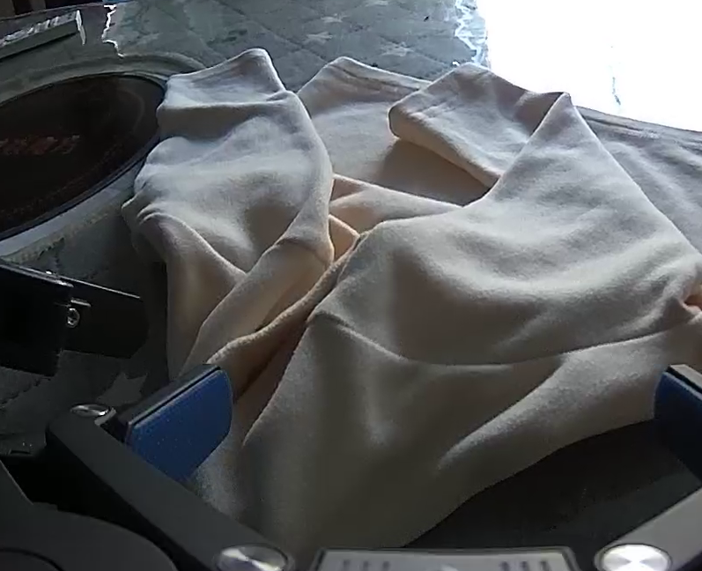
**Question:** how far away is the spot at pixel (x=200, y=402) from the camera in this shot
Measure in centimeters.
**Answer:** 12.0 centimeters or so.

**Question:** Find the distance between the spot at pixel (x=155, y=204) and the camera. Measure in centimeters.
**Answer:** It's about 25.7 centimeters away.

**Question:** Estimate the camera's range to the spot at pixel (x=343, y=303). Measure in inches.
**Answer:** Approximately 7.2 inches.

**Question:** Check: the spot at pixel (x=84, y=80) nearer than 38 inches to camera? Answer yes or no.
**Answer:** Yes

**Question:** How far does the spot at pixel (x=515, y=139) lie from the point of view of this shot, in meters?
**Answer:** 0.312 meters from the camera.

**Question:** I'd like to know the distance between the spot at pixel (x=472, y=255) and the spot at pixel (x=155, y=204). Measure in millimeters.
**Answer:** That's roughly 131 millimeters.

